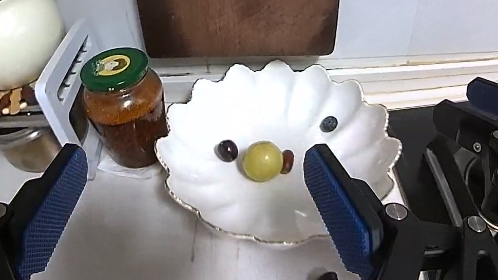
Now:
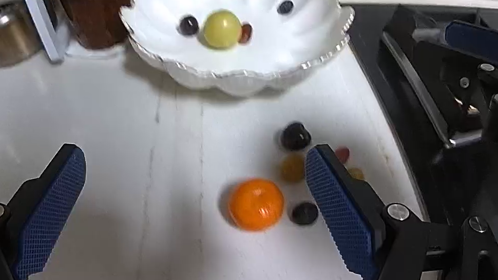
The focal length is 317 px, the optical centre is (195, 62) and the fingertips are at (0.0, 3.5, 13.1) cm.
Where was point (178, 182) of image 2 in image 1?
out of view
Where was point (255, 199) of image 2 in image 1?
out of view
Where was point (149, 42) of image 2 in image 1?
[184, 176]
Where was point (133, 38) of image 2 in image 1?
[168, 172]
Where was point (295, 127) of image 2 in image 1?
[329, 277]
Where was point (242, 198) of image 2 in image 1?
out of view
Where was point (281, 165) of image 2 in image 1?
out of view
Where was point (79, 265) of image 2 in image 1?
out of view
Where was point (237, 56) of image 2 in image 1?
[277, 189]
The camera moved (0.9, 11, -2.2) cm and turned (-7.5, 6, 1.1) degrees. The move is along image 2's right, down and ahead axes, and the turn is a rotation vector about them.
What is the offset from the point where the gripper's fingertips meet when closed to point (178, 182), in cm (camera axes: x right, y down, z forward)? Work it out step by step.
Match in image 1: out of view, so can't triangulate
Depth by eye: about 27.6 cm
Right of the camera: about -1.5 cm
Down from the camera: about 11.0 cm
Offset = (right, down, depth) - fingertips = (-1.5, 11.0, 27.6) - (0.0, 3.5, 13.1) = (-1.5, 7.5, 14.5) cm
If I closed now, would that point be between the fingertips? no
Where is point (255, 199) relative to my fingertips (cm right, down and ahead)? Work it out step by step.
Match in image 1: out of view, so can't triangulate
Depth by eye: about 22.3 cm
Right of the camera: about 4.6 cm
Down from the camera: about 10.5 cm
Offset = (right, down, depth) - fingertips = (4.6, 10.5, 22.3) - (0.0, 3.5, 13.1) = (4.6, 7.0, 9.2) cm
If I closed now, would that point be between the fingertips? no
